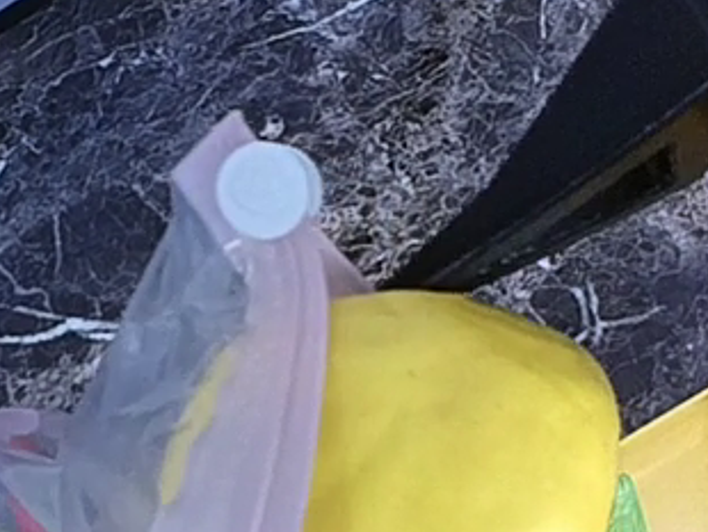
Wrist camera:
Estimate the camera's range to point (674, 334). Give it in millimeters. 418
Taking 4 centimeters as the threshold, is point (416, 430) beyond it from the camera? yes
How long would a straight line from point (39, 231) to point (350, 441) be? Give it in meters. 0.342
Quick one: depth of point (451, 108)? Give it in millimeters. 457
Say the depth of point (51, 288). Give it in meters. 0.381
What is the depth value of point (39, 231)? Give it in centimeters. 39.3
